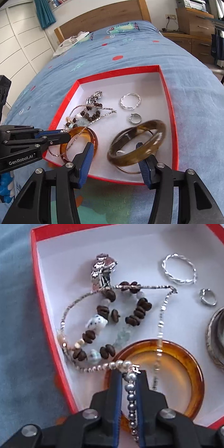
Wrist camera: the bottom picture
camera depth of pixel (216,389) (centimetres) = 14.2
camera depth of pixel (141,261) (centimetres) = 19.0
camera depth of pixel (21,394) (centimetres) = 12.7
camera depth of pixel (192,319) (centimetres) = 16.8
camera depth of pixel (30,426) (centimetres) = 7.1
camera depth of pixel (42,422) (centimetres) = 12.1
